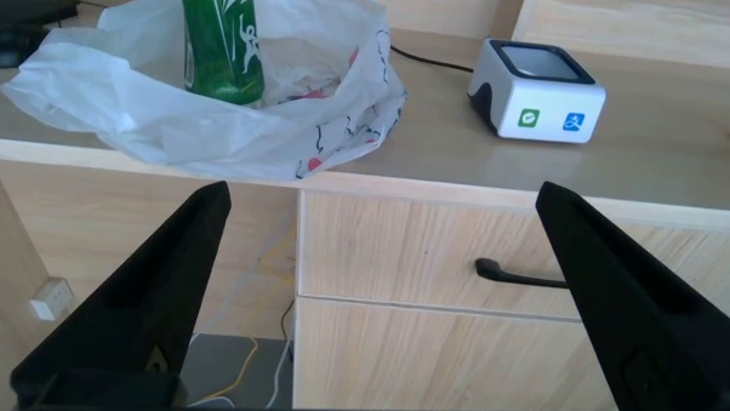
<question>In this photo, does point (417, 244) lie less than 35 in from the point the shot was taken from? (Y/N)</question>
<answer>Y</answer>
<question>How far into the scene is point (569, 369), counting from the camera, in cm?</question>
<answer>It's 49.0 cm away.</answer>
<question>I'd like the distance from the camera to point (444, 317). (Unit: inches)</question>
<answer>It's roughly 16.6 in from the lens.</answer>
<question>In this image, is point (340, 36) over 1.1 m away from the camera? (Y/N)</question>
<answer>N</answer>
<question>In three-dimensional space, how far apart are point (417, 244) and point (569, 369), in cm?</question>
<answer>I'd say 29.7 cm.</answer>
